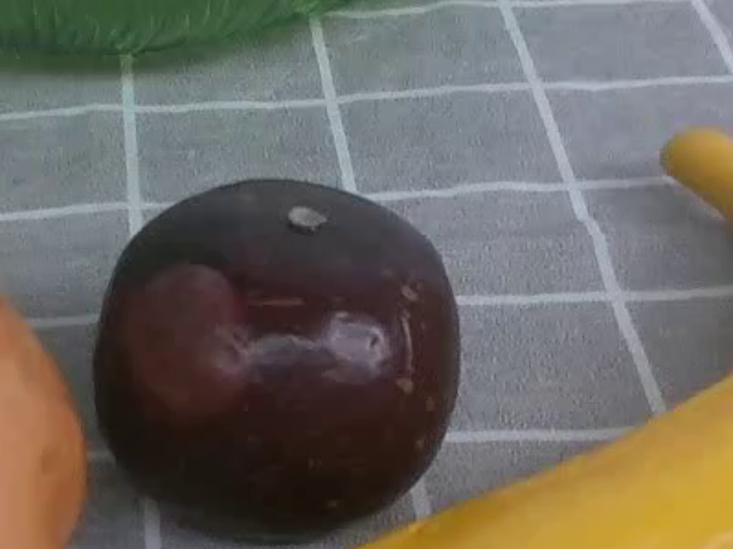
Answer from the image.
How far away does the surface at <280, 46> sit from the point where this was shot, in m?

0.426 m

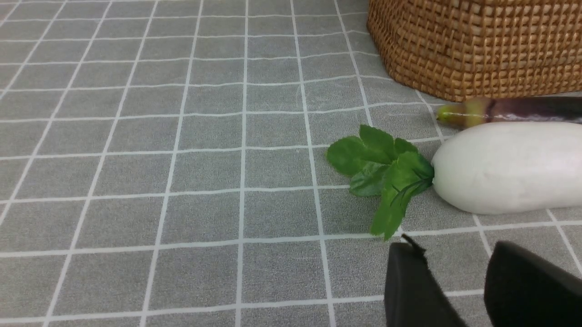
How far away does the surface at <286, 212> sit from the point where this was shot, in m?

0.263 m

